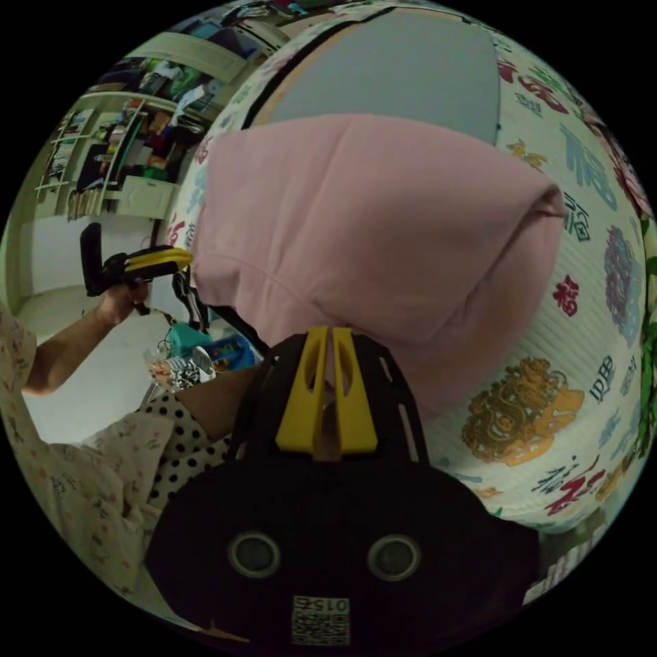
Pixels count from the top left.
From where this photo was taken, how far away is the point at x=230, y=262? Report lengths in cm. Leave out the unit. 28.9
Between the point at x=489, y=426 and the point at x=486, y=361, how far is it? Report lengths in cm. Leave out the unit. 8.7
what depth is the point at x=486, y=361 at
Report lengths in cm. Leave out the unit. 17.3
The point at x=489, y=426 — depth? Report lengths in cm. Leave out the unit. 17.2
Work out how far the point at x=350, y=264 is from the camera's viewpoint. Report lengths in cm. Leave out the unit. 19.3
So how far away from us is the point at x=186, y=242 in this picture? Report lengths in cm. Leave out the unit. 43.5
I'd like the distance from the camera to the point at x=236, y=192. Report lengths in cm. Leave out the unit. 26.1
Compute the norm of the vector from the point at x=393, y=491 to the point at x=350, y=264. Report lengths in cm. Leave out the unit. 19.2
